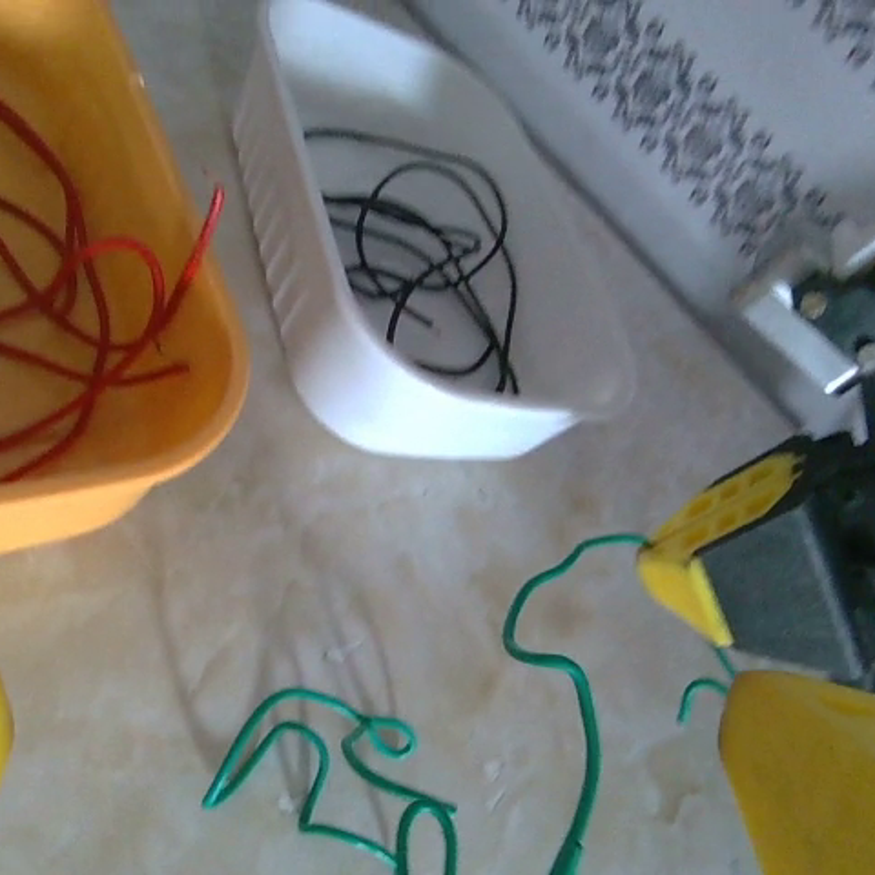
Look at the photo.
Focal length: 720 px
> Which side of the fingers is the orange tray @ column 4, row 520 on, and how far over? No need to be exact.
left by 9 cm
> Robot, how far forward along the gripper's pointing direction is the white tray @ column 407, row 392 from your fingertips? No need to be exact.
17 cm
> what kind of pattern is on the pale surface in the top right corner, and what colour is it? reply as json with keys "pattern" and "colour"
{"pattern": "ornate floral-style band", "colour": "dark grey"}
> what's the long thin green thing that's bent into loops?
a green wire or cord
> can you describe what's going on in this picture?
a yellow and black gripper is holding a bendy green wire over a pale, mottled surface. nearby there's an orange tub with red wires in it and a white tub with black ones. a pale surface with a dark grey decorative pattern runs across the top right.
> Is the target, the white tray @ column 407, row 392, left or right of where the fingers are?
right
